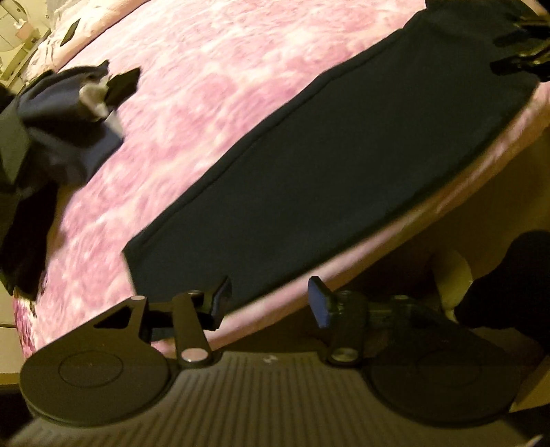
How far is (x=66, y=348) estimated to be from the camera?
0.163ft

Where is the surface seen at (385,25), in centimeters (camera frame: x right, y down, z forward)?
(19.1, -33.7, 30.5)

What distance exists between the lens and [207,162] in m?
0.304

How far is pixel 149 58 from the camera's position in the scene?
0.432 meters

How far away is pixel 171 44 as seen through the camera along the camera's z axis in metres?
0.428

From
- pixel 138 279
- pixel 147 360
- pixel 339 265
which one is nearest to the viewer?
pixel 147 360

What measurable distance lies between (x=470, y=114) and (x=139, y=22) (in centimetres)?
88.2

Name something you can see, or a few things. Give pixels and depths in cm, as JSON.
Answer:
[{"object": "mottled pink fleece blanket", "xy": [213, 86], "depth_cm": 34.6}, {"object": "long dark navy garment", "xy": [343, 165], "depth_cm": 25.2}]

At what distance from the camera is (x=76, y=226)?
0.345 metres

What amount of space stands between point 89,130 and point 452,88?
588mm

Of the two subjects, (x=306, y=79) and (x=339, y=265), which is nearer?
(x=339, y=265)

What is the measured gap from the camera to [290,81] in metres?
0.310

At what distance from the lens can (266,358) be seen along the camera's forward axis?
0.205 ft

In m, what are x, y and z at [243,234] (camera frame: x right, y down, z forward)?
(-0.029, 0.009, 0.261)

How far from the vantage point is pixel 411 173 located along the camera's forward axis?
0.229 meters

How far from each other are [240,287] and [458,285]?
2.190 ft

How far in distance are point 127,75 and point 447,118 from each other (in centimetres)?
59.2

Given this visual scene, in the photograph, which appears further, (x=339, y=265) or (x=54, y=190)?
(x=54, y=190)
